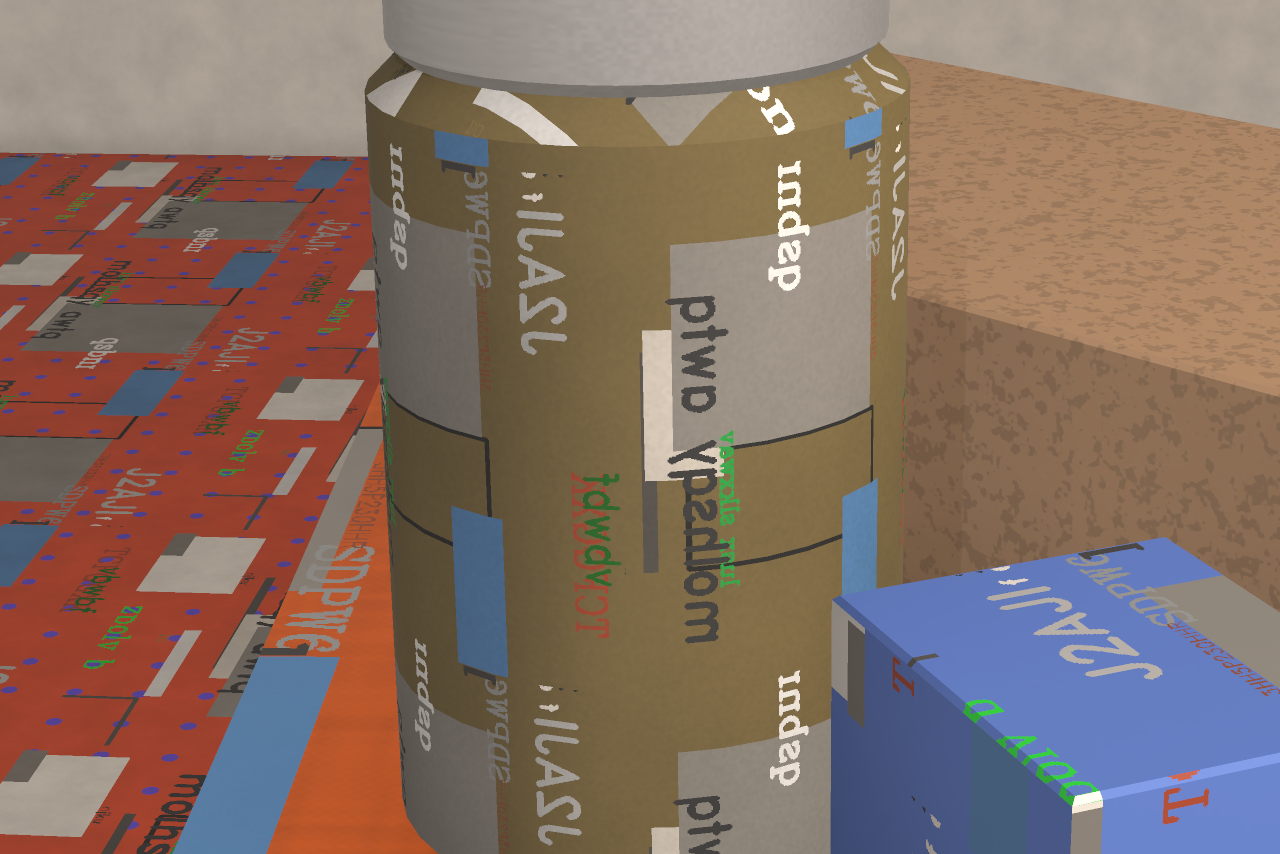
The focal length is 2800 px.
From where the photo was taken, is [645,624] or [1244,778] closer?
[1244,778]

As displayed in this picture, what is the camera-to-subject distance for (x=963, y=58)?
330.1 centimetres

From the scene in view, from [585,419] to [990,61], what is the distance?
300.1cm

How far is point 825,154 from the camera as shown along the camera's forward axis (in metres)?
0.354

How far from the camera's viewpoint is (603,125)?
34.6 cm

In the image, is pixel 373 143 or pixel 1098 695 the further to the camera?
pixel 373 143

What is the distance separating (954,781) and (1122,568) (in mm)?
49

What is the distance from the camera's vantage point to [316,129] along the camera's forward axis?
342.0 centimetres

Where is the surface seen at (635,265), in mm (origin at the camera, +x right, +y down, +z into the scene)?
(-1, -20, 350)

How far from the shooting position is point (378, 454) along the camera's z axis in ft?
1.853

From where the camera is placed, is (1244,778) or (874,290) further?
(874,290)

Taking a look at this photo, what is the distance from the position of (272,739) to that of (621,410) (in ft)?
0.382

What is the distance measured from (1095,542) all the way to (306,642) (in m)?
0.136

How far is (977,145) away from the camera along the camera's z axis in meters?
0.541

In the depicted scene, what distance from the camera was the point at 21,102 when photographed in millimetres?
3451

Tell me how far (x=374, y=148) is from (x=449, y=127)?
2.1 cm

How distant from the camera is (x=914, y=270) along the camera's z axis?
46.5 cm

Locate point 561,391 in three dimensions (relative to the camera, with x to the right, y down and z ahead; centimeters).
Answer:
(-1.0, -0.5, 35.7)

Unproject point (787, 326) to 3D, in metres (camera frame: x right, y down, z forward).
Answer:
(0.019, -0.013, 0.358)

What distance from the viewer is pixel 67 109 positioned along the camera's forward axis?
3447 mm

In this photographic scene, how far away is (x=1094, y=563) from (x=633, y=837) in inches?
2.86
